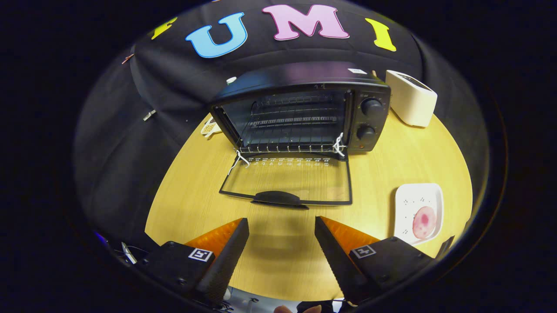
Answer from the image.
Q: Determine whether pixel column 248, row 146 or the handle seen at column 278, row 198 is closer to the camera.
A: The handle seen at column 278, row 198 is in front.
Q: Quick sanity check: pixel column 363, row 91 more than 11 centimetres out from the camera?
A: yep
